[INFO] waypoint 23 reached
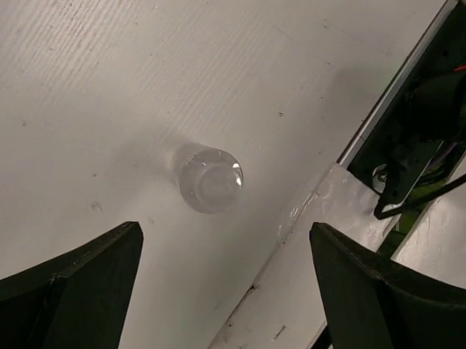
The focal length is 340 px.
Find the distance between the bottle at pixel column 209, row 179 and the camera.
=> about 19.0 cm
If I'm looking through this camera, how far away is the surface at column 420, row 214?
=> about 37.2 cm
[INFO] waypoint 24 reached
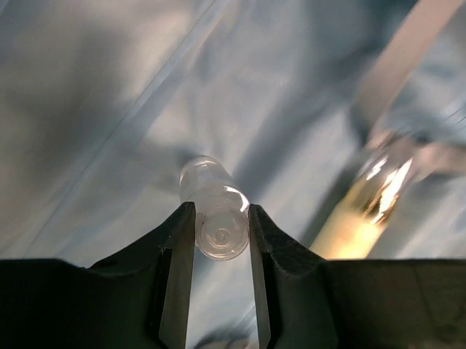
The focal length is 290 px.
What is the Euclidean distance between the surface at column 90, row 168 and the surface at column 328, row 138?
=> about 19.0 cm
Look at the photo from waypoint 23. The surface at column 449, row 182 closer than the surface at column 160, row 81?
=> no
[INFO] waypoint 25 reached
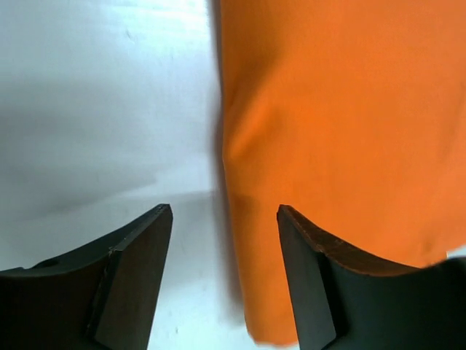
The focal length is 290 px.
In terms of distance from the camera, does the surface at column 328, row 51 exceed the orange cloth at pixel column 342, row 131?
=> no
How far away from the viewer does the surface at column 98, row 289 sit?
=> about 7.2 cm
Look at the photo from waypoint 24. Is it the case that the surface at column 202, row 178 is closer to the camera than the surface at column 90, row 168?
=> yes
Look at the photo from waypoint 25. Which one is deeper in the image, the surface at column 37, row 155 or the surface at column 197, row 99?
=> the surface at column 197, row 99
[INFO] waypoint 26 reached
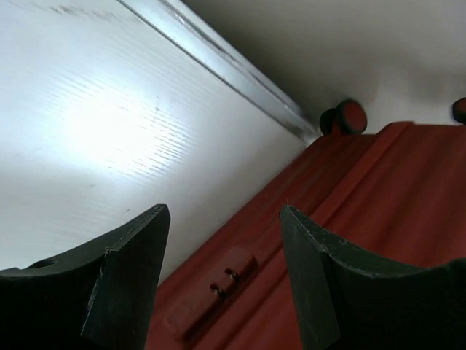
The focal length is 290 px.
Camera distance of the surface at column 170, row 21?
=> about 26.2 cm
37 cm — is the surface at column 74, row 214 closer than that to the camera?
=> yes
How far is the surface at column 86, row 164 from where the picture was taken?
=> about 22.8 cm
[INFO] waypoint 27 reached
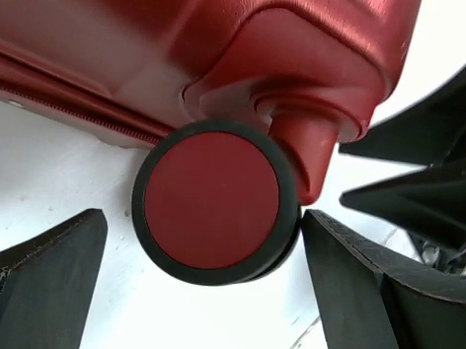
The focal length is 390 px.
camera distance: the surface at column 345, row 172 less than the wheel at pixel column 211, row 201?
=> no
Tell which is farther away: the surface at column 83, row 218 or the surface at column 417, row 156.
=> the surface at column 417, row 156
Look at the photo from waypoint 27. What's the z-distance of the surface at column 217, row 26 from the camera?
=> about 11.4 cm
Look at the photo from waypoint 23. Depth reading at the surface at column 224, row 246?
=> about 31.6 cm
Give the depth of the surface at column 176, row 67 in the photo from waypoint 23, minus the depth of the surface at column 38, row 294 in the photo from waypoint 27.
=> 19.2 cm
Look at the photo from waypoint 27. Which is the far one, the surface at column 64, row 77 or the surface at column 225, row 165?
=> the surface at column 64, row 77
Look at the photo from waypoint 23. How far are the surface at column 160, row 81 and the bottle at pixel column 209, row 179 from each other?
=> about 13.1 cm
